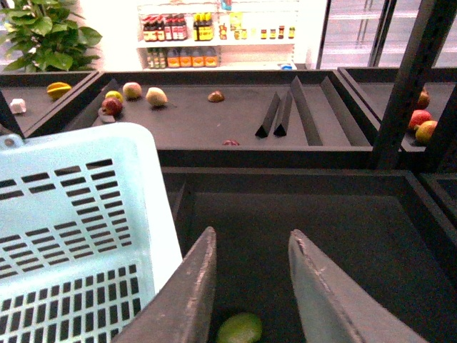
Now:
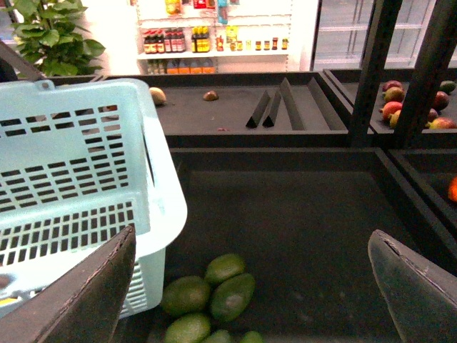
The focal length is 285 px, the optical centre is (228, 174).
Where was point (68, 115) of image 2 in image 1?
[46, 176]
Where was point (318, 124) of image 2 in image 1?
[336, 135]
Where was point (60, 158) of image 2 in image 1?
[41, 224]
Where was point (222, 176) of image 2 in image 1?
[232, 200]
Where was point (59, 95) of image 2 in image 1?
[31, 153]
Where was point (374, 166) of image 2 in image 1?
[402, 191]
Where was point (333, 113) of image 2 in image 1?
[351, 122]
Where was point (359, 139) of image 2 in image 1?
[387, 161]
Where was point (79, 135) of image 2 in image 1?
[63, 197]
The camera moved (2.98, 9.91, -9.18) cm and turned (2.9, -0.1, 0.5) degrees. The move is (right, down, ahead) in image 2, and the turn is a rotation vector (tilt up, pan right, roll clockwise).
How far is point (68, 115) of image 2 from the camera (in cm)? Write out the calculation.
In image 1: (46, 176)
Lens distortion: small
Corrected for the turn = (46, 176) rotated by (-2.9, 0.1, -0.5) degrees = (46, 192)
Parallax in y = 192 - 115 = 77 px
Pixels from centre = 192 - 174 = 18 px
Depth = (focal length · move down - pixels from centre · move ahead) / parallax = (285 · 9.91 - 18 · (-9.18)) / 77 = (2824.35 - (-165.24)) / 77 = 2989.59 / 77 = 38.8 cm
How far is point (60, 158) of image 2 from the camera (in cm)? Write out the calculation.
In image 1: (41, 224)
Lens distortion: small
Corrected for the turn = (41, 224) rotated by (-2.9, 0.1, -0.5) degrees = (40, 241)
Parallax in y = 241 - 158 = 83 px
Pixels from centre = 241 - 174 = 67 px
Depth = (focal length · move down - pixels from centre · move ahead) / parallax = (285 · 9.91 - 67 · (-9.18)) / 83 = (2824.35 - (-615.06)) / 83 = 3439.41 / 83 = 41.4 cm
